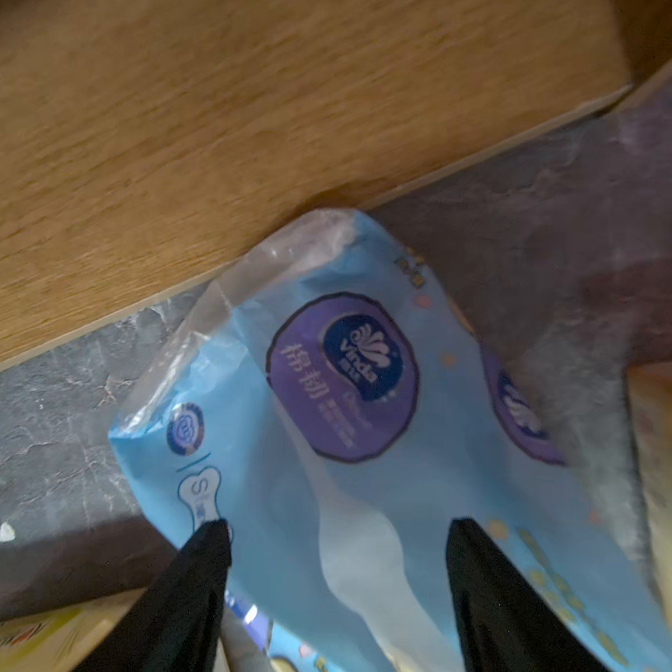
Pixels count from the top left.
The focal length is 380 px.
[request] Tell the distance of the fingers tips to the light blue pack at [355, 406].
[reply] 32 millimeters
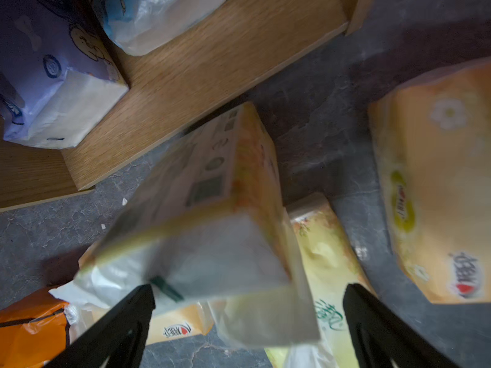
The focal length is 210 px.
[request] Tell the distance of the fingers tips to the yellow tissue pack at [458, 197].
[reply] 121 millimeters
